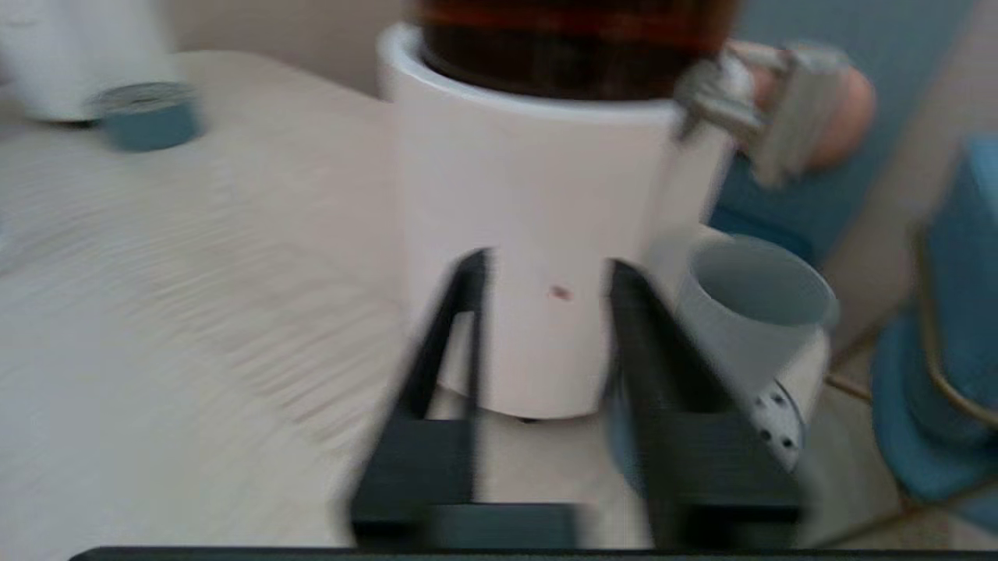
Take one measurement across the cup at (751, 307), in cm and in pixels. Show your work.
Physical span ≈ 7.4 cm
Endpoints: (694, 245), (796, 356)
Apparent span = sqrt((796 - 694)^2 + (356 - 245)^2) = 151 px
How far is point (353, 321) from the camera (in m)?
0.452
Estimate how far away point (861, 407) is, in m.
1.332
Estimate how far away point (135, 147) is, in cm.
65.5
